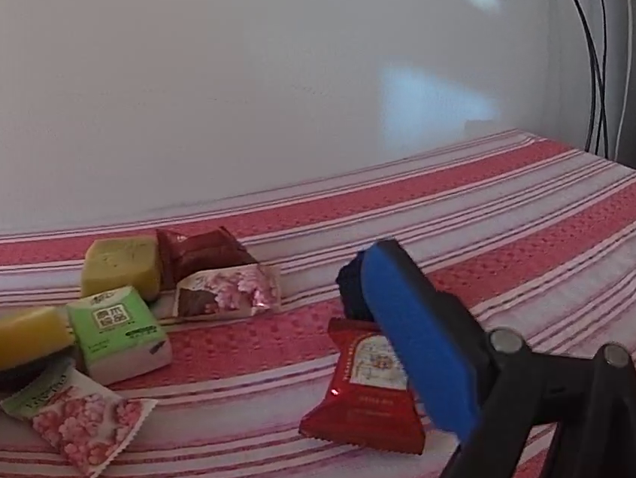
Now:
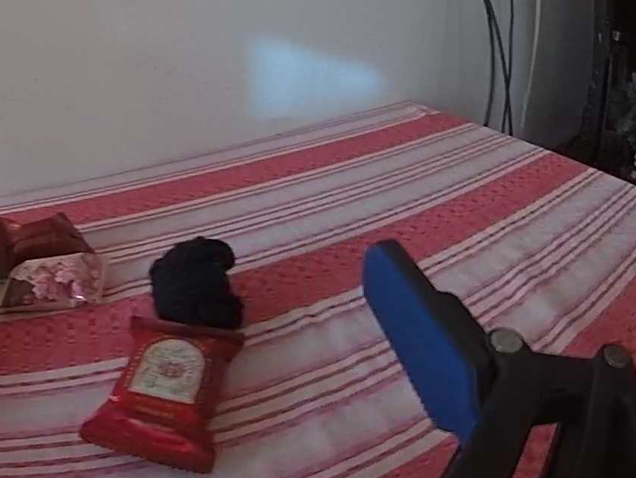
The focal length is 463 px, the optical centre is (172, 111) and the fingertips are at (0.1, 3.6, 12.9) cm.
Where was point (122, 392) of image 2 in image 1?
[342, 385]
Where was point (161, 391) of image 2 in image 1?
[379, 381]
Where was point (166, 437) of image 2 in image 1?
[387, 423]
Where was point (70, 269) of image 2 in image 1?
[250, 278]
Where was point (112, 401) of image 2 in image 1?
[333, 394]
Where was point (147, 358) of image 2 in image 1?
[359, 353]
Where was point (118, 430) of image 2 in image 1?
[341, 421]
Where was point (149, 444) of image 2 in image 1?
[371, 431]
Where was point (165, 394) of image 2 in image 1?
[383, 383]
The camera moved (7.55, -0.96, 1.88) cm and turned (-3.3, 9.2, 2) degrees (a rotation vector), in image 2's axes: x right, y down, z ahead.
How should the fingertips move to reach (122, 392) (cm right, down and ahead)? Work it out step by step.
Same point in image 1: (342, 385)
Lens distortion: too large to triangulate
Estimated depth ≈ 17.6 cm
Right of the camera ≈ -2.2 cm
Down from the camera ≈ 12.4 cm
From the fingertips = (right, down, depth) − fingertips = (-2.2, 12.4, 17.6) − (0.1, 3.6, 12.9) = (-2.3, 8.8, 4.7) cm
Between the fingers? no
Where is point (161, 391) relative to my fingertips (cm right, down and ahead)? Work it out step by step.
Same point in image 1: (379, 381)
Lens distortion: too large to triangulate
Estimated depth ≈ 17.5 cm
Right of the camera ≈ -0.5 cm
Down from the camera ≈ 12.2 cm
From the fingertips = (right, down, depth) − fingertips = (-0.5, 12.2, 17.5) − (0.1, 3.6, 12.9) = (-0.6, 8.6, 4.6) cm
Between the fingers? no
